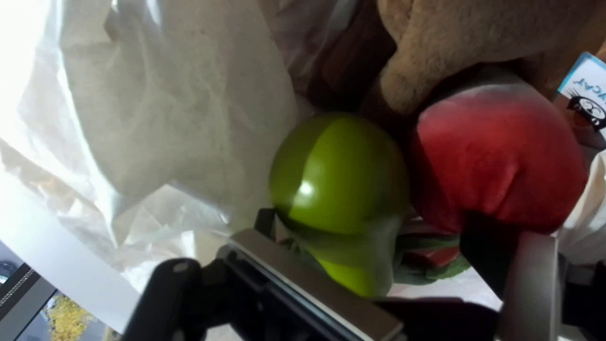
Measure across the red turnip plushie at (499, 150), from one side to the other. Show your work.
Real size ≈ 5.3 cm
Edge pixels: (499, 85), (499, 221)
Size in the image = 221 - 85 = 136 px
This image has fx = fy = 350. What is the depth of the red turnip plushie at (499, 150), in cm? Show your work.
Distance from the camera = focal length × real size / size in the image = 350 × 5.3 / 136 = 13.6 cm
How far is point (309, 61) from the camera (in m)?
0.183
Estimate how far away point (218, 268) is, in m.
0.110
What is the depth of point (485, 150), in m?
0.128
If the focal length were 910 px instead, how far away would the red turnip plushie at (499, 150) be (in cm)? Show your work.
Distance from the camera = focal length × real size / size in the image = 910 × 5.3 / 136 = 35.5 cm
